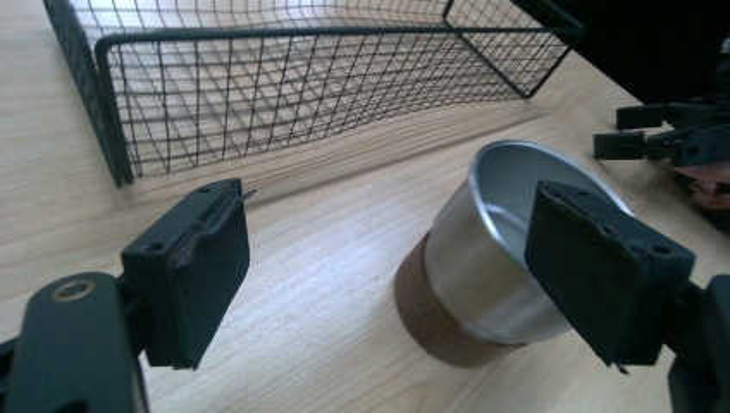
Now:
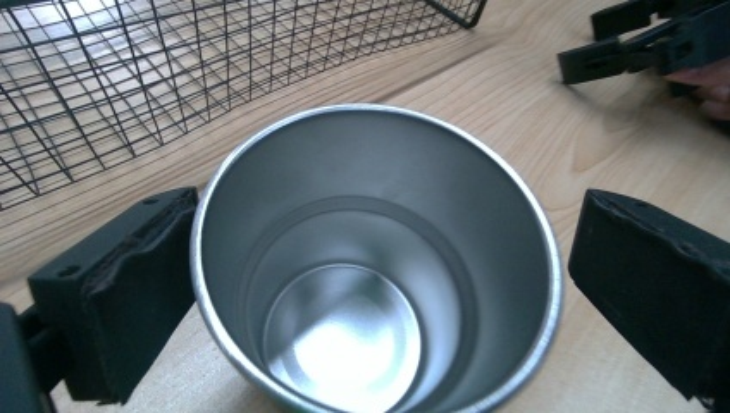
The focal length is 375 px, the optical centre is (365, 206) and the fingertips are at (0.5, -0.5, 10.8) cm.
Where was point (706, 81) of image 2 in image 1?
[702, 177]
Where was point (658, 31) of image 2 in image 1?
[675, 134]
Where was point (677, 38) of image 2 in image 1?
[689, 142]
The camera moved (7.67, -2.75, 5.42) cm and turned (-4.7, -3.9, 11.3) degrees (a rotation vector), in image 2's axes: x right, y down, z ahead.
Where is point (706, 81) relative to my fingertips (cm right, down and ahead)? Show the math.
Same point in image 1: (702, 177)
Lens distortion: small
Corrected for the turn = (702, 177) rotated by (4.7, 3.9, -11.3) degrees = (741, 69)
Shift in x = 741 - 706 = 35 px
Pixels from centre = 741 - 365 = 376 px
Depth = (focal length * move right - pixels from centre * move ahead) / shift = (375 * 7.67 - 376 * 5.42) / 35 = (2876.25 - 2037.92) / 35 = 838.33 / 35 = 24.0 cm
Right of the camera: about 22.1 cm
Down from the camera: about -8.1 cm
From the fingertips = (right, down, depth) - fingertips = (22.1, -8.1, 24.0) - (0.5, -0.5, 10.8) = (21.6, -7.6, 13.2) cm
Between the fingers? no
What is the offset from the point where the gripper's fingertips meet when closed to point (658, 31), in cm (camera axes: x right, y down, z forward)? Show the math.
Same point in image 1: (675, 134)
Lens distortion: small
Corrected for the turn = (675, 134) rotated by (4.7, 3.9, -11.3) degrees = (704, 28)
Shift in x = 704 - 658 = 46 px
Pixels from centre = 704 - 365 = 339 px
Depth = (focal length * move right - pixels from centre * move ahead) / shift = (375 * 7.67 - 339 * 5.42) / 46 = (2876.25 - 1837.38) / 46 = 1038.87 / 46 = 22.6 cm
Right of the camera: about 17.9 cm
Down from the camera: about -10.7 cm
From the fingertips = (right, down, depth) - fingertips = (17.9, -10.7, 22.6) - (0.5, -0.5, 10.8) = (17.4, -10.2, 11.8) cm
Between the fingers? no
